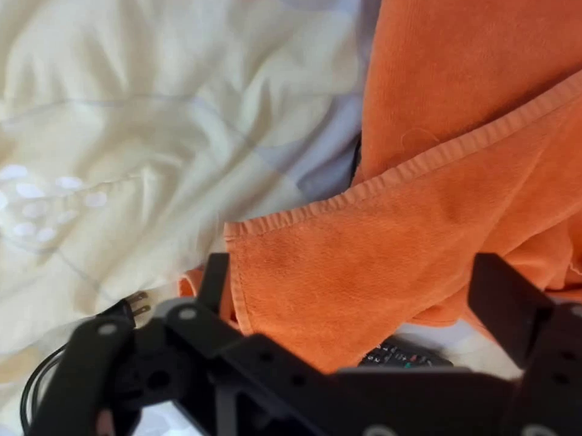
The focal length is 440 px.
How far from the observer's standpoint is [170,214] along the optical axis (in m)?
0.30

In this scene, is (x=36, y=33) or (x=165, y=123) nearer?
(x=36, y=33)

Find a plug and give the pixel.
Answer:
(119, 311)

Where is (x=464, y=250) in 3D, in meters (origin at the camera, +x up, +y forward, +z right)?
(-0.021, 0.294, 0.111)

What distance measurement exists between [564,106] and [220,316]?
0.942ft

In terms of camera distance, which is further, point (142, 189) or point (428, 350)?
point (428, 350)

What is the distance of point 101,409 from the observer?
81 mm

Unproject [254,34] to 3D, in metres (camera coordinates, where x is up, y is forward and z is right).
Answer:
(0.110, 0.266, -0.022)

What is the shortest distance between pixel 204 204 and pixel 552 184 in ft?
0.81

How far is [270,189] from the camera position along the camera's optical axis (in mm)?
327

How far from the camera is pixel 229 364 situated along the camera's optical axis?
3.49 inches

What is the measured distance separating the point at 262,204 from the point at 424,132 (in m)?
0.12

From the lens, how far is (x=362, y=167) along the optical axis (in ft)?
1.02

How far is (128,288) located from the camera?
1.028 feet

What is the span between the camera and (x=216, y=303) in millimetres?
124

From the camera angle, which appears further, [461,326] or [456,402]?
[461,326]

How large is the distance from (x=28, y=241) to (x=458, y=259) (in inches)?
10.93

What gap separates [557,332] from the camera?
4.07 inches
